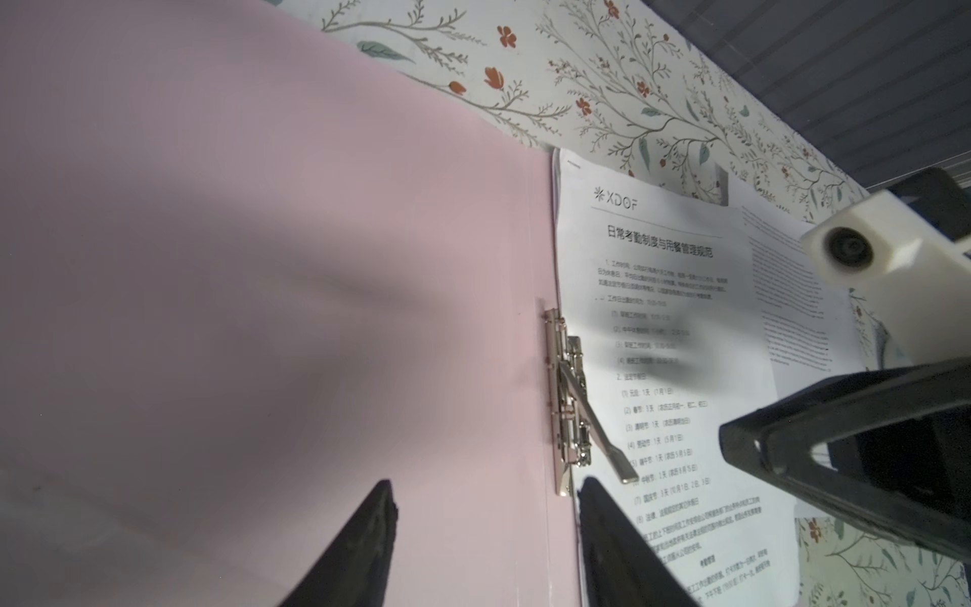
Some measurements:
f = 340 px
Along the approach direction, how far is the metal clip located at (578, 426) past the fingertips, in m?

about 0.08 meters

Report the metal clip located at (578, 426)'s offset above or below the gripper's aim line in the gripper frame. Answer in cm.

down 6 centimeters

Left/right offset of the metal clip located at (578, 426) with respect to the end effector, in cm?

right 5 centimeters

